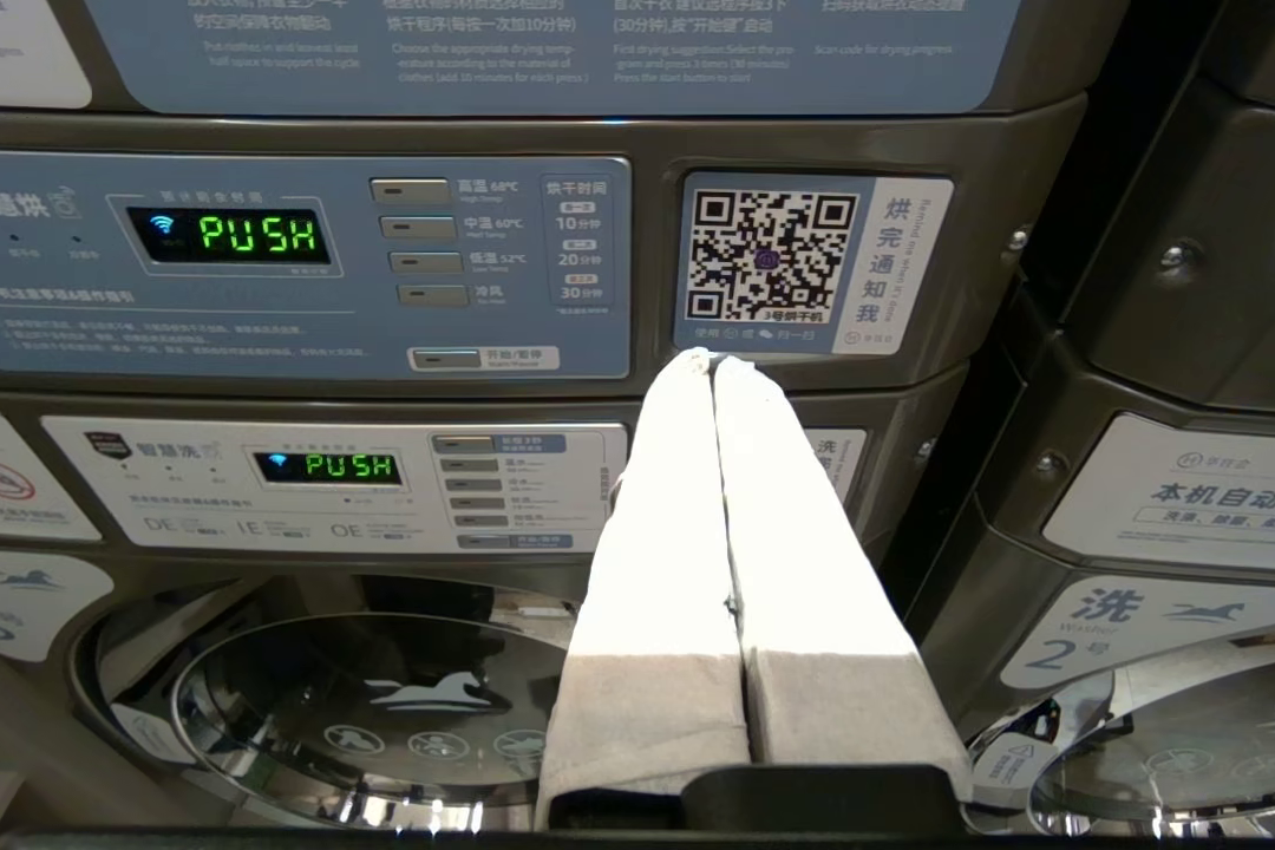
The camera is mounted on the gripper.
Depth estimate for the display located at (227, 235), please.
0.289 m from the camera.

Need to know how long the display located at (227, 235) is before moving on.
I make the display located at (227, 235) about 0.071 m.

